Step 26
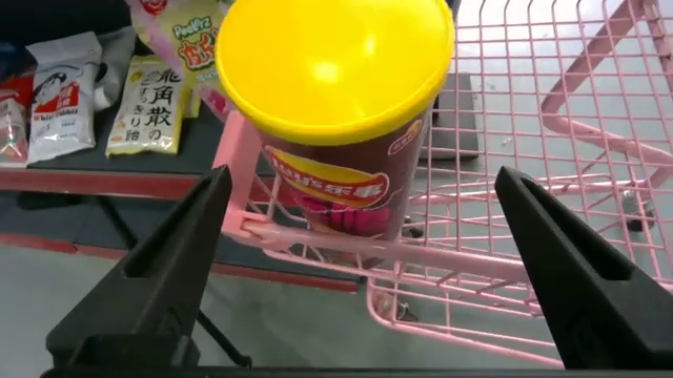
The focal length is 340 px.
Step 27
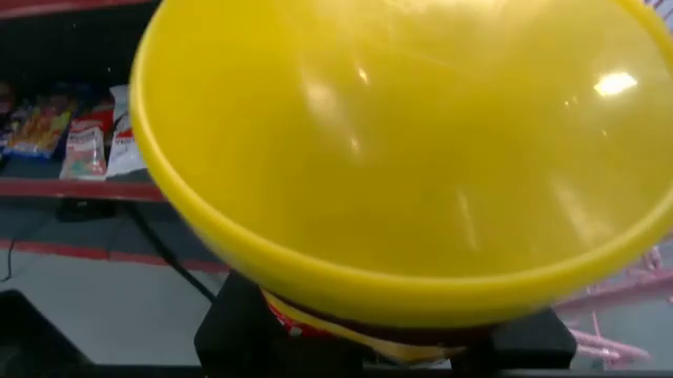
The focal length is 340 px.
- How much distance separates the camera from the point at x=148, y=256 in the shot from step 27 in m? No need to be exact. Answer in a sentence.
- That's 1.08 m.
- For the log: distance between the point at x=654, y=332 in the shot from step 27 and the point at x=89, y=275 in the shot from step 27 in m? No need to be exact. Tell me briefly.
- 1.67 m or so.
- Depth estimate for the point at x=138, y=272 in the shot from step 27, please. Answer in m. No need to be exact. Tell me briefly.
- About 1.17 m from the camera.
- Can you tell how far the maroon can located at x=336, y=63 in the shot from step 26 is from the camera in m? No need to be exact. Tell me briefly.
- Depth: 0.09 m.
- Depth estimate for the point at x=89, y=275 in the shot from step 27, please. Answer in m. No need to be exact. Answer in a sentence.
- The depth is 1.21 m.
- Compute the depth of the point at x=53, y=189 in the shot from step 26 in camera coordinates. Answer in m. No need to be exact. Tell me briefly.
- Depth: 0.60 m.
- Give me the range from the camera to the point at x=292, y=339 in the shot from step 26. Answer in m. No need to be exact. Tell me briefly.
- About 0.83 m from the camera.
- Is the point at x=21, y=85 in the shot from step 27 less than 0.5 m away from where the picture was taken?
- no
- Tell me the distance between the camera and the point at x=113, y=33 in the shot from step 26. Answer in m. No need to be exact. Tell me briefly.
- Depth: 0.62 m.
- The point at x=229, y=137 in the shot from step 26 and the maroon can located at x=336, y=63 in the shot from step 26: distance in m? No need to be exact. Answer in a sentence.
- It comes to 0.13 m.
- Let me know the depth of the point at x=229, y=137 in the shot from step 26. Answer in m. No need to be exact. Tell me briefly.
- Looks like 0.20 m.
